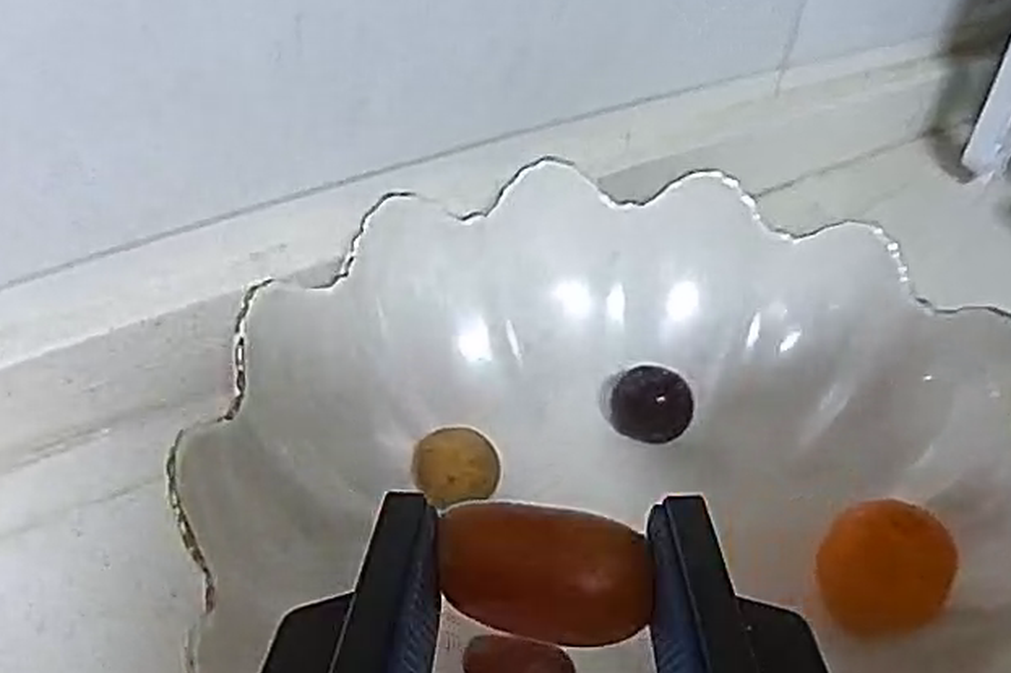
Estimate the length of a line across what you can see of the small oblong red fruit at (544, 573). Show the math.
Real span ≈ 1.6 cm
Edges: (536, 639), (553, 508)
Span in the image = sqrt((553 - 536)^2 + (639 - 508)^2) = 132 px
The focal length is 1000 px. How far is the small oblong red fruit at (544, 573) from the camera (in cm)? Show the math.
Distance = focal length * real span / span in the image = 1000 * 1.6 / 132 = 12.1 cm
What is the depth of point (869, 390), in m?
0.348
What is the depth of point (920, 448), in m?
0.330
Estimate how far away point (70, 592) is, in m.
0.277
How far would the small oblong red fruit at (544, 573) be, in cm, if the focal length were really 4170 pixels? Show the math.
Distance = focal length * real span / span in the image = 4170 * 1.6 / 132 = 50.5 cm
